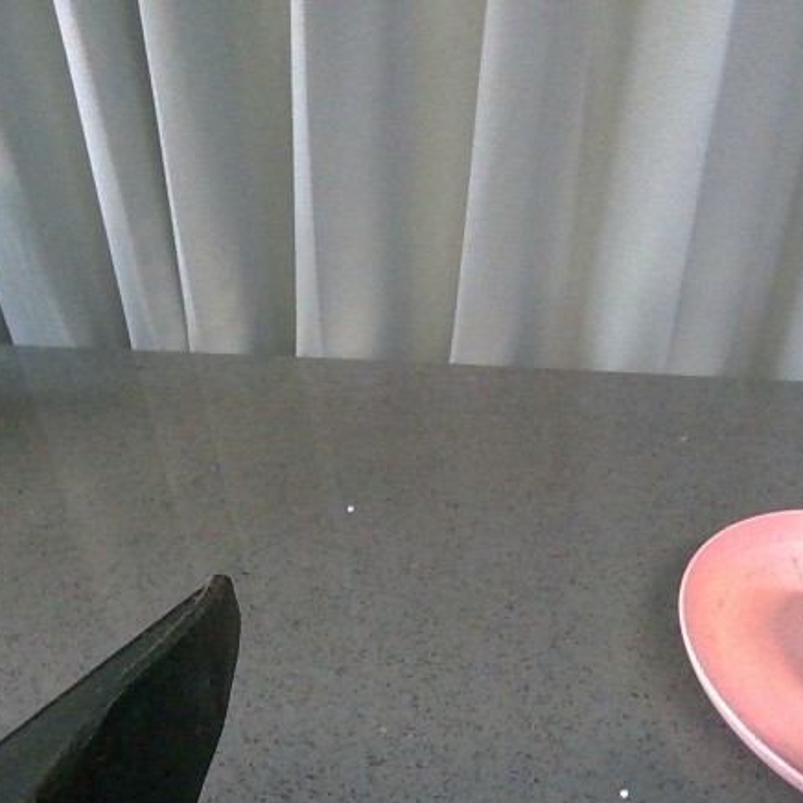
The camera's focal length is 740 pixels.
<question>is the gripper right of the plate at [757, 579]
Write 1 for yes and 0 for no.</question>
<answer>0</answer>
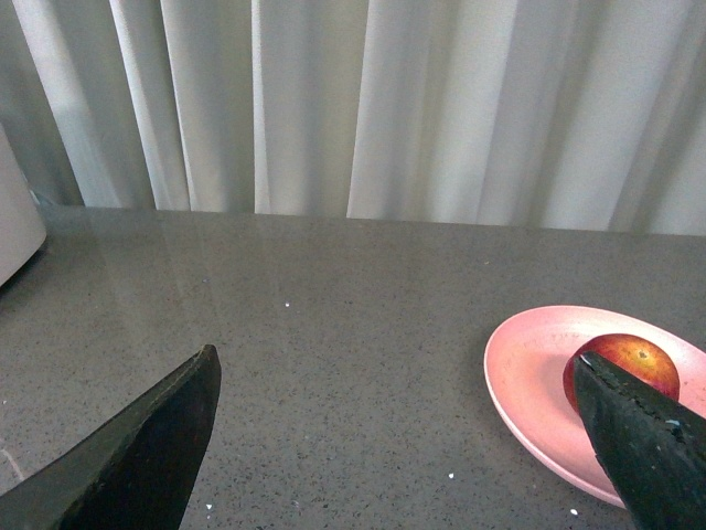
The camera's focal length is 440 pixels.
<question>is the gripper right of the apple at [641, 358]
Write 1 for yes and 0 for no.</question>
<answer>0</answer>
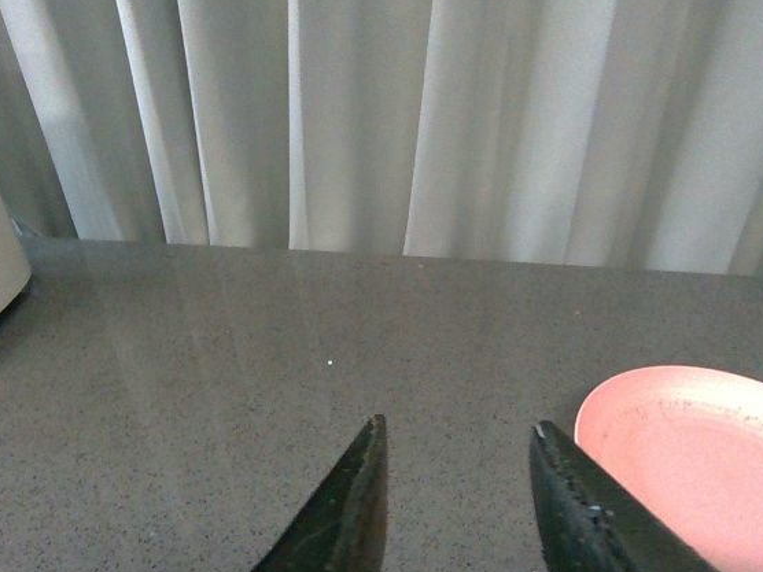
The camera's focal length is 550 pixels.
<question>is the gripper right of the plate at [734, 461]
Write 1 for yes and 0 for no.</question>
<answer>0</answer>
